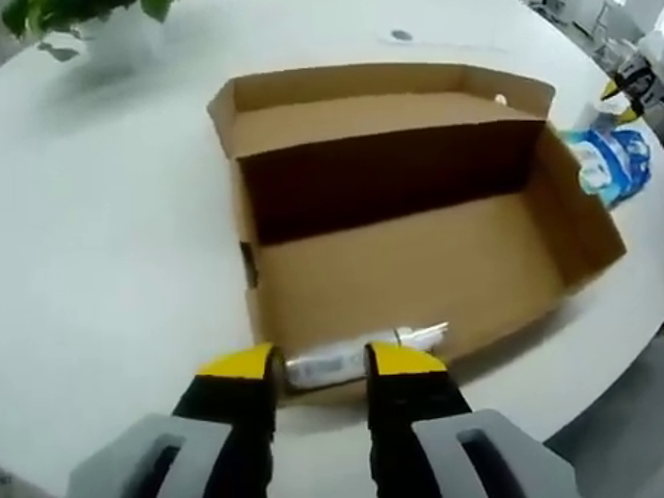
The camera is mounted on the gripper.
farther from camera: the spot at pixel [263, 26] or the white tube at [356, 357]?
That's the spot at pixel [263, 26].
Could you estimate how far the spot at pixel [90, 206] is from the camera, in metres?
Around 0.264 m.
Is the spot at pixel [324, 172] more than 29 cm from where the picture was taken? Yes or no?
No
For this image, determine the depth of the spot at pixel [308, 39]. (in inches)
It's roughly 15.9 in from the lens.
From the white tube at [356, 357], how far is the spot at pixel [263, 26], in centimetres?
roughly 52.9 cm
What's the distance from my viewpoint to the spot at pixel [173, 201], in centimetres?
27.3 cm, roughly.
